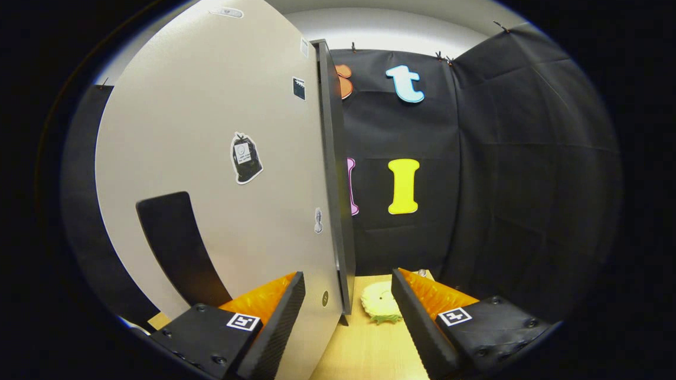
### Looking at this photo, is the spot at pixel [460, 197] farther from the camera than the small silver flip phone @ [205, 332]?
This image doesn't seem to have a small silver flip phone in it.

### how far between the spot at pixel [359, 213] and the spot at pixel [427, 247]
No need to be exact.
Approximately 45 cm

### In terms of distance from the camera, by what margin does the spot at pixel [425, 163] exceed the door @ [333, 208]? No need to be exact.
Approximately 46 cm

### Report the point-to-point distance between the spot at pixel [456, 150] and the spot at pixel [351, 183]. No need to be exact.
Approximately 56 cm

